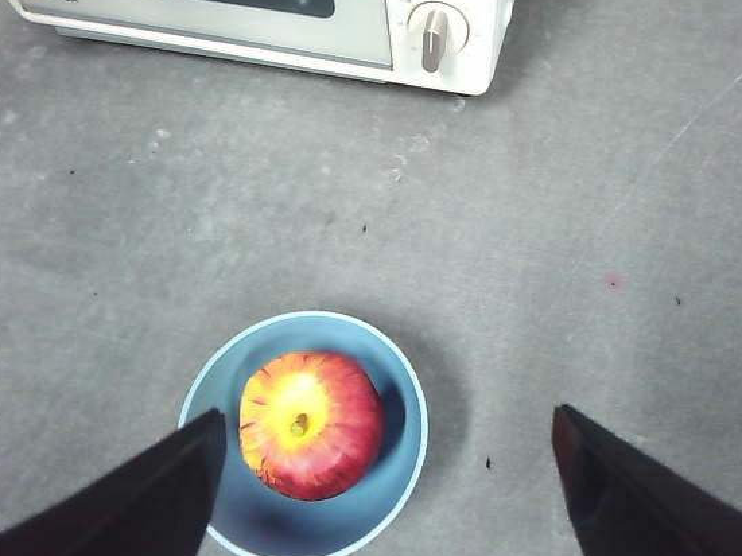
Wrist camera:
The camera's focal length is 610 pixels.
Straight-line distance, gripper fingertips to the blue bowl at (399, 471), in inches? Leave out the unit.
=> 7.5
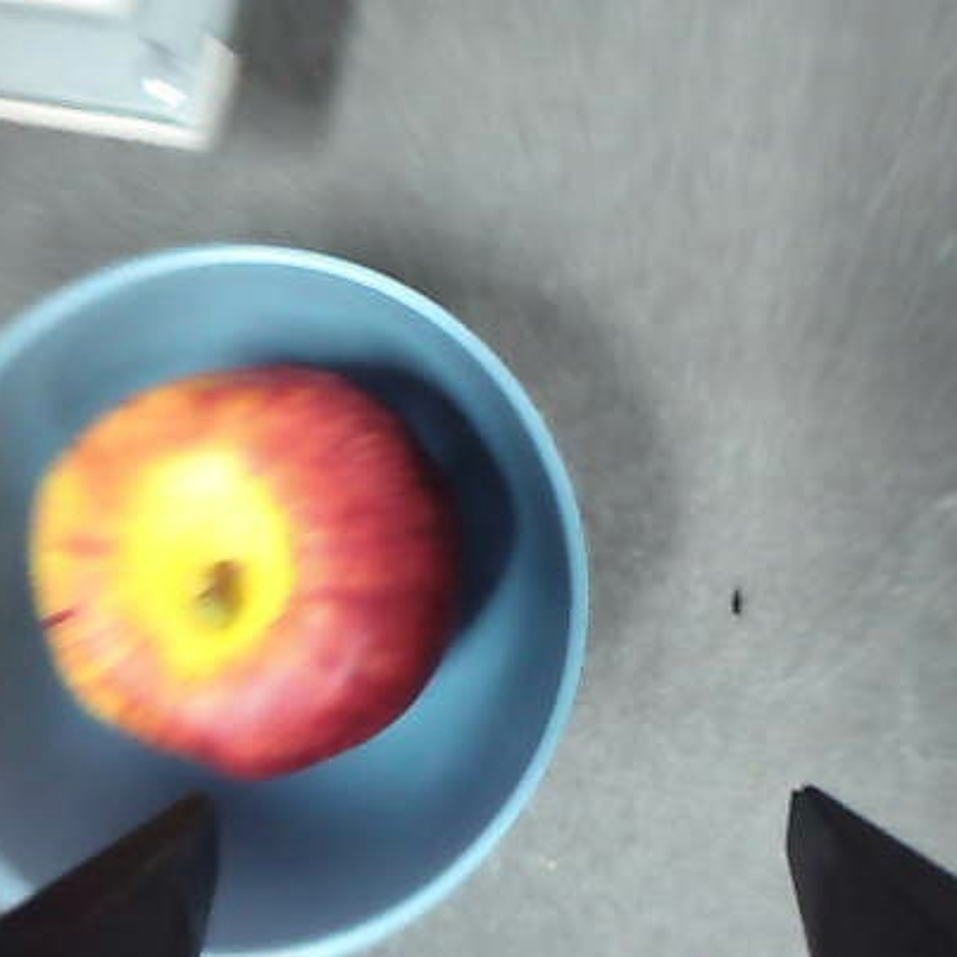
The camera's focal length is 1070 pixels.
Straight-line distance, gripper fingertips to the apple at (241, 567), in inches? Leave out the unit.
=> 2.8
